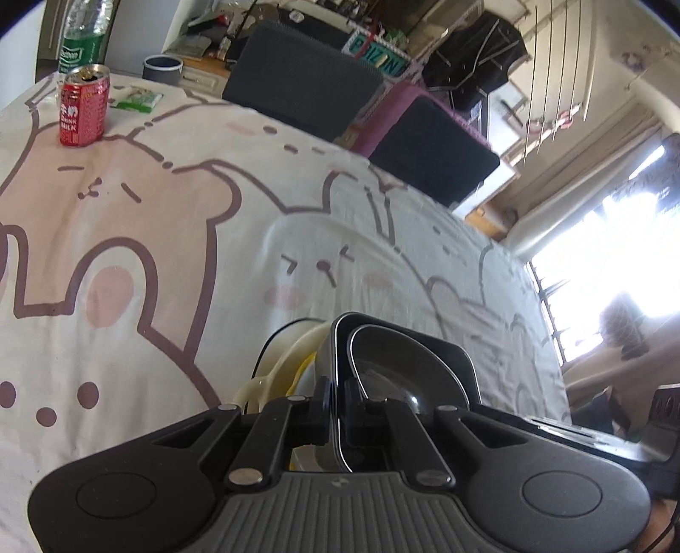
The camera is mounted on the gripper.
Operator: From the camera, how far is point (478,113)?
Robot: 1.636 m.
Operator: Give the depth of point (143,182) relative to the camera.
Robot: 0.282 m.
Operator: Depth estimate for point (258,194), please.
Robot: 0.365 m.
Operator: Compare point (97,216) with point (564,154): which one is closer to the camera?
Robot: Point (97,216).
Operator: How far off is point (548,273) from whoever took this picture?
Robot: 2.561 m.
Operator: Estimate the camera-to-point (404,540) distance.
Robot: 0.042 m.
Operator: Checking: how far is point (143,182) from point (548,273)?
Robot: 3.202 m.
